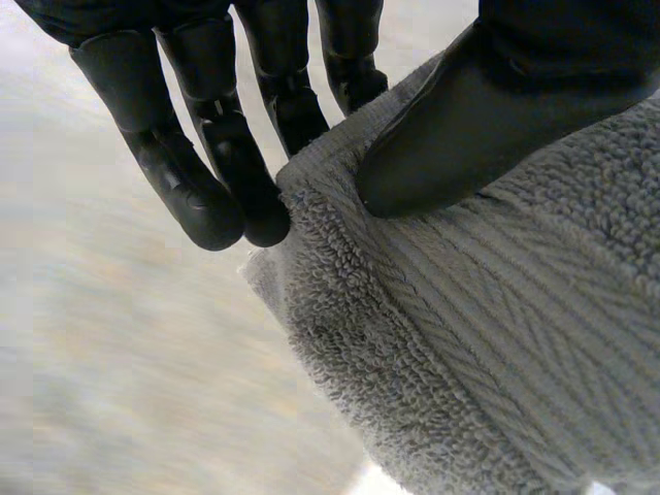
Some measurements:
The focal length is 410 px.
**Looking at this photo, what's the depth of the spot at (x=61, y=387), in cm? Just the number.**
48.4

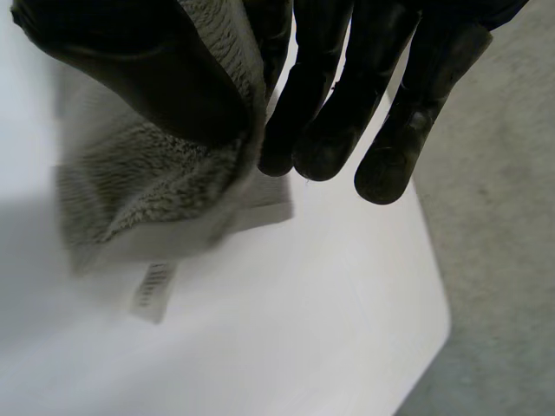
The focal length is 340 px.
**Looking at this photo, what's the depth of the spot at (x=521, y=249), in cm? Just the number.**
53.7

